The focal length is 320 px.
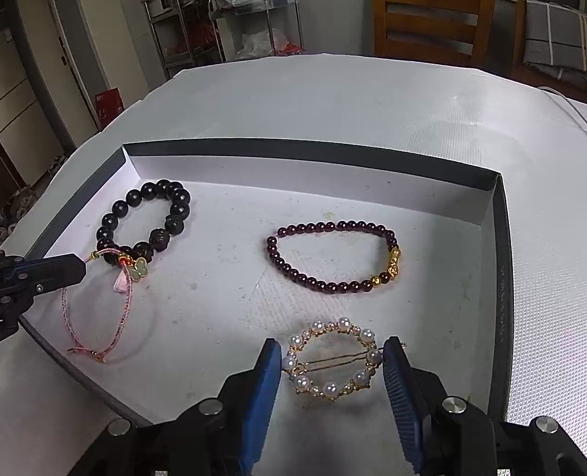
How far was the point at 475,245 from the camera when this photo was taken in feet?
0.52

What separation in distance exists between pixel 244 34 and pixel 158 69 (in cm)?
147.4

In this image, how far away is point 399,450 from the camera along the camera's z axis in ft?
0.33

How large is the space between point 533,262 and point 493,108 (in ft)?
0.73

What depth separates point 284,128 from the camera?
0.29m

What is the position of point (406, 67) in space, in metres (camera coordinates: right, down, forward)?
(0.152, -0.250, 0.382)

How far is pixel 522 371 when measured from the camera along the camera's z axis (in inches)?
4.30

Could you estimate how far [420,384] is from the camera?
3.07 inches

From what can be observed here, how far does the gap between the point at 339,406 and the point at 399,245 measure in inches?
3.72

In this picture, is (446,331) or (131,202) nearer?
(446,331)

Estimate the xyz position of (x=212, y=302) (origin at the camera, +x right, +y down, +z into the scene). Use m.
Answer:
(-0.045, 0.034, 0.165)

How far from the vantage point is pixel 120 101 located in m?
1.81

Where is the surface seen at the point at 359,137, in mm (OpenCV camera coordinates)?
(55, -88, 259)

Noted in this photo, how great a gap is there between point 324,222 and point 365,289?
5.6 cm

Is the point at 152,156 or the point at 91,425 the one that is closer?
the point at 91,425

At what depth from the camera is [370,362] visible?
12.0cm

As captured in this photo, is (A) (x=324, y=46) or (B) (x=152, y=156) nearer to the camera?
(B) (x=152, y=156)

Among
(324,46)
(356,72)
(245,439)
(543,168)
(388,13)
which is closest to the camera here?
(245,439)

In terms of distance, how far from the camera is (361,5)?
2.994 feet

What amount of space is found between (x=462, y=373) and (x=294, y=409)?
0.250 ft

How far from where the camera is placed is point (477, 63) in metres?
0.78

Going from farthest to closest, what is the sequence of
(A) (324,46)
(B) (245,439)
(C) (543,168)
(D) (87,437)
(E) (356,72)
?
(A) (324,46) → (E) (356,72) → (C) (543,168) → (D) (87,437) → (B) (245,439)

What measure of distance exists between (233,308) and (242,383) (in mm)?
76
